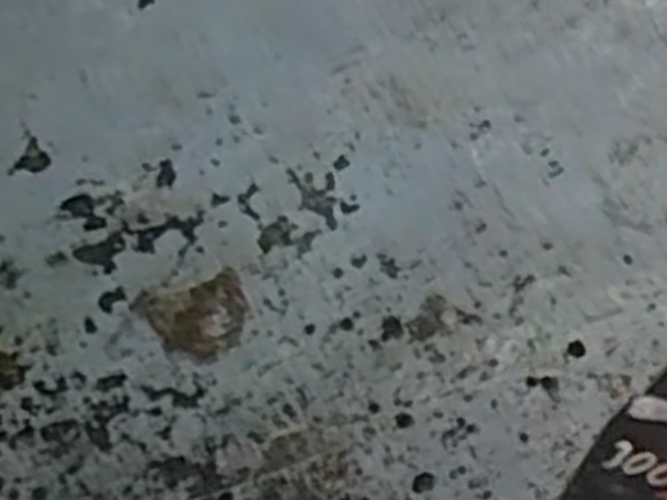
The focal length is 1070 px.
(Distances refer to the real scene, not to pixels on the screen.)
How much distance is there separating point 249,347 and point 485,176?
357 mm

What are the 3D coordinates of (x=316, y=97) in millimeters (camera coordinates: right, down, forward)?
(-21, -200, 1420)

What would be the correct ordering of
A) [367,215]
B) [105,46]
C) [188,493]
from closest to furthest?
1. [188,493]
2. [367,215]
3. [105,46]

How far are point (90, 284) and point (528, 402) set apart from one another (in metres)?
0.545

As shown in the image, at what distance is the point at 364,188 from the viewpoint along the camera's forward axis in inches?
52.66

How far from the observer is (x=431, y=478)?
3.783 feet

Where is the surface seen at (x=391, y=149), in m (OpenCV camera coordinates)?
(0.076, -0.129, 1.364)

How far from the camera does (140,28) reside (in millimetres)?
1521

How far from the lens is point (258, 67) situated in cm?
144.5

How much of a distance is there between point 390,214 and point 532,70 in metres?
0.287

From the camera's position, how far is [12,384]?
4.226 ft

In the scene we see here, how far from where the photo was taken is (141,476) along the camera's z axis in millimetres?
1204

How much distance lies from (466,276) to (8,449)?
0.548 metres

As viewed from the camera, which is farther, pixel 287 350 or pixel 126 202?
pixel 126 202

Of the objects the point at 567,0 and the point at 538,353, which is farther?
the point at 567,0

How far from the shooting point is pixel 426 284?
49.65 inches

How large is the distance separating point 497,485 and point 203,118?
24.13 inches

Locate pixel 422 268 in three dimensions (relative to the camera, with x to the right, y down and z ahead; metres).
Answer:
(0.107, 0.023, 1.271)

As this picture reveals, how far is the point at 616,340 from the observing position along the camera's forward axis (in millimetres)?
1198

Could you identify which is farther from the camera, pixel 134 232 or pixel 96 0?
pixel 96 0

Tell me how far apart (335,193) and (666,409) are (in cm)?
109.4

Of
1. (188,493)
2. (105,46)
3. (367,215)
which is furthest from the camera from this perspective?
(105,46)

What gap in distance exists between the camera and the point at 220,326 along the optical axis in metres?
1.277
